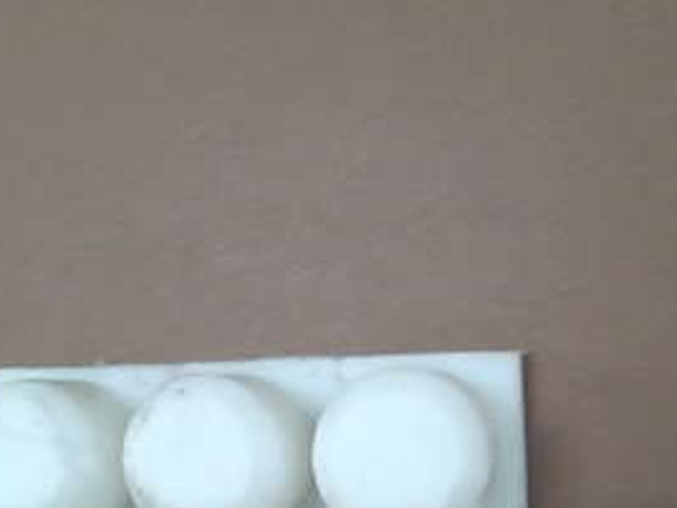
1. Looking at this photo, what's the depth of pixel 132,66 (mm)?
That's 194 mm.
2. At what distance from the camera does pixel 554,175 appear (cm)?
About 16.7 cm.
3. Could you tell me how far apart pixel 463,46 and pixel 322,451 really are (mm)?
Just about 76 mm.
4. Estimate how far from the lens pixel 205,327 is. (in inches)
Its depth is about 7.2 in.
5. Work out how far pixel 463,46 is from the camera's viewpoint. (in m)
Looks like 0.175 m.
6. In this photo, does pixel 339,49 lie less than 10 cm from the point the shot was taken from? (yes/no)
no
